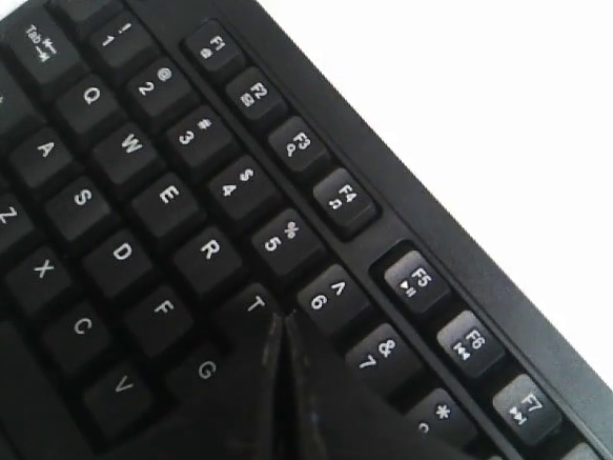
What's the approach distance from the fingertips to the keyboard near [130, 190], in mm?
37 millimeters
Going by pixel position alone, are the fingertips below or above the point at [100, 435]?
above
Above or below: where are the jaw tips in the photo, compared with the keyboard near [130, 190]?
below
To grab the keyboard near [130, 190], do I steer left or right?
left
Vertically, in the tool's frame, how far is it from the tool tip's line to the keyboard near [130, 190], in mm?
34 millimeters up
